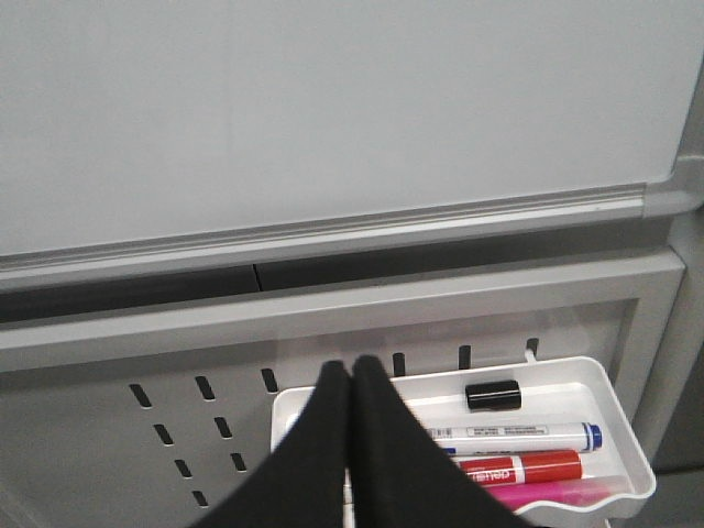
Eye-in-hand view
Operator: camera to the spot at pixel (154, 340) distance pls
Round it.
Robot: 33 centimetres.
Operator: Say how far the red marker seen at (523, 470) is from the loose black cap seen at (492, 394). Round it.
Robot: 5 centimetres.
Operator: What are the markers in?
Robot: A white tray
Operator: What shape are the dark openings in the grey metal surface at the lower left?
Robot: They are short, narrow slots with rounded ends.
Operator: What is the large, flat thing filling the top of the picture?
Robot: It is a plain, pale grey-white board or panel.
